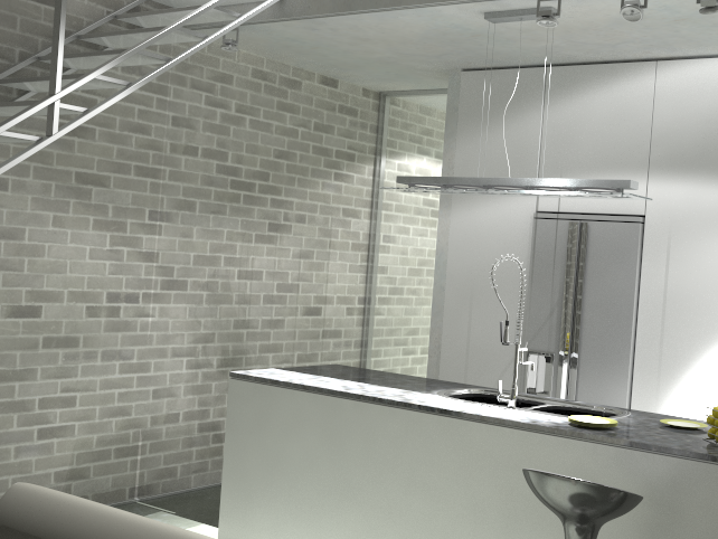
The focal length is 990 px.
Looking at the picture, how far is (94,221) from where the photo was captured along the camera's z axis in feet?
19.8

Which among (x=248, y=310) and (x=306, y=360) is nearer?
(x=248, y=310)

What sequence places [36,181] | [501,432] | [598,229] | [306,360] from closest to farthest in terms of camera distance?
[501,432]
[36,181]
[598,229]
[306,360]

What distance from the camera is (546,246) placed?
633 centimetres

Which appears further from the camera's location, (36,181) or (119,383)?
(119,383)

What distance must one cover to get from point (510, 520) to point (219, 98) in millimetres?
3660

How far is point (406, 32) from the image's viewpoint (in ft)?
19.4

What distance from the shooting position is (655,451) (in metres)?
3.93

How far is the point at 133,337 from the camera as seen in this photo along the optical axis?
6314 millimetres

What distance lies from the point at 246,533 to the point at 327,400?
915 mm

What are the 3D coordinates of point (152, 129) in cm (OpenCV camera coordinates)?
(-128, -88, 632)

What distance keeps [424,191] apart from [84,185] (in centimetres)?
201

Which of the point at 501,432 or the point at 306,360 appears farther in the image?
the point at 306,360

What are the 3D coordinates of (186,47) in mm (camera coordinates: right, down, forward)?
(-1103, -1425, 6488)

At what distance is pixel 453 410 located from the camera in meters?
4.54

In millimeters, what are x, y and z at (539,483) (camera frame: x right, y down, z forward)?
(655, 777, 3555)

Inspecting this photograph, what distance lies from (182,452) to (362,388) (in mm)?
2084

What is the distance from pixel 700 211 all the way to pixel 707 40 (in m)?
1.00

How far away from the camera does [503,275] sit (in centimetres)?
657

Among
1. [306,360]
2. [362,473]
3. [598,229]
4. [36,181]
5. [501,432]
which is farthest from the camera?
[306,360]

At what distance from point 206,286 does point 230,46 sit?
1.63 metres

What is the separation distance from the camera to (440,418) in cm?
458

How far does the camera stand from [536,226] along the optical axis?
638cm
